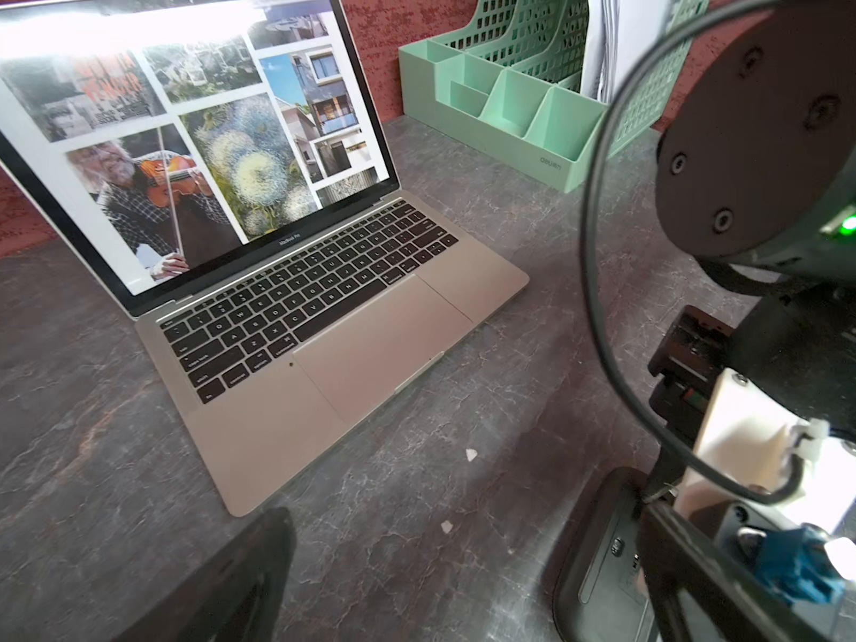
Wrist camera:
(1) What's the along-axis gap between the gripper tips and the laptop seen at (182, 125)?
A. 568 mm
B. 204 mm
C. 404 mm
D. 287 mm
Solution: D
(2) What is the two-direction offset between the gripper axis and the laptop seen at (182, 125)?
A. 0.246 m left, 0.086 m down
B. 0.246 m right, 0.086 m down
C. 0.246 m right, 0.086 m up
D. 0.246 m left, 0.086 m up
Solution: D
